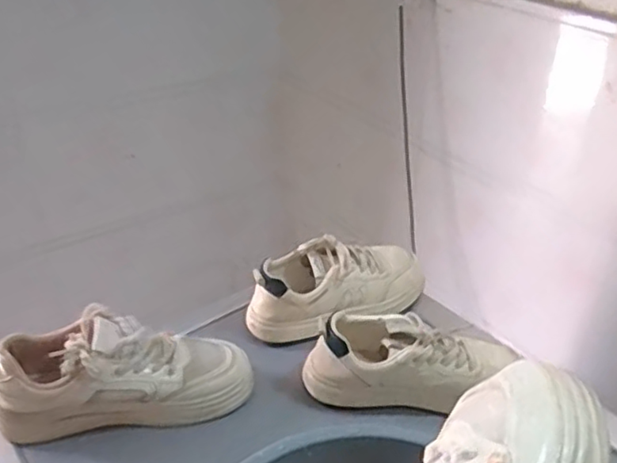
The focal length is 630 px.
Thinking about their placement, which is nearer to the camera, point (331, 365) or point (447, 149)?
point (331, 365)

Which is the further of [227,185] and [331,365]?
[227,185]

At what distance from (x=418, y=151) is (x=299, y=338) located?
602 millimetres

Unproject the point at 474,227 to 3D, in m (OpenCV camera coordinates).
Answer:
(0.327, -0.007, 1.226)

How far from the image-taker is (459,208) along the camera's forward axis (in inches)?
48.65

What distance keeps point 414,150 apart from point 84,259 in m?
0.873

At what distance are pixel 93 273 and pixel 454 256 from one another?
0.922m

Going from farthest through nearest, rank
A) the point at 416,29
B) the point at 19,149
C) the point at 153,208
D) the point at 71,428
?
the point at 153,208
the point at 19,149
the point at 416,29
the point at 71,428

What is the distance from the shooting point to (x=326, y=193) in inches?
68.98

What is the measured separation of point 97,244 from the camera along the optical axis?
5.200ft

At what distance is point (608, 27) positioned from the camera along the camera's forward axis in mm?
867

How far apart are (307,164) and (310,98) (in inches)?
7.01

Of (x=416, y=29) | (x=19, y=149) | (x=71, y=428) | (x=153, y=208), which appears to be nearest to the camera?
(x=71, y=428)

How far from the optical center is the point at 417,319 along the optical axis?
68.5 centimetres

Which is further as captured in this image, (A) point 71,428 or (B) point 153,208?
(B) point 153,208

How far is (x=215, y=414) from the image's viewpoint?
26.95 inches

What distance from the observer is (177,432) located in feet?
2.190

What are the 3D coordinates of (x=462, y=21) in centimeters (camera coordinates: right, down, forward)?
(26.4, -35.8, 107.1)

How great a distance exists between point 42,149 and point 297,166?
625 mm

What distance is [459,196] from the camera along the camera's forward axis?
4.028ft

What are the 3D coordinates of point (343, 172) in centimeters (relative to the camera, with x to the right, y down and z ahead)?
(9.7, -16.2, 173.8)

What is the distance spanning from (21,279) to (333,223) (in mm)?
799

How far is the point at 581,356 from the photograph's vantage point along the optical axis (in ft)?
3.391
